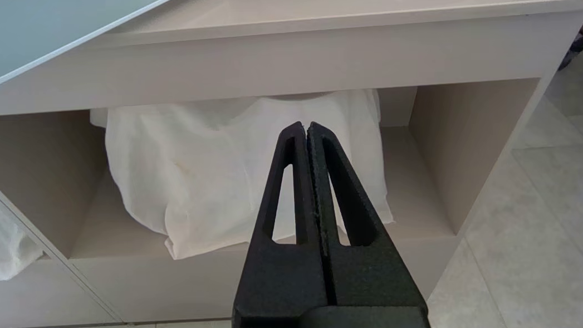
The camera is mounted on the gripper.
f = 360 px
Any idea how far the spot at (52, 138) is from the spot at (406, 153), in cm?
80 cm
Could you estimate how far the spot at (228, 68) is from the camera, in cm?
43 cm
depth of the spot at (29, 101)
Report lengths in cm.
45 cm
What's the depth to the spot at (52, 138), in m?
0.72 m
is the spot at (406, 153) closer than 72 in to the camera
yes
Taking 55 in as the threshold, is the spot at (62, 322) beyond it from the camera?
no
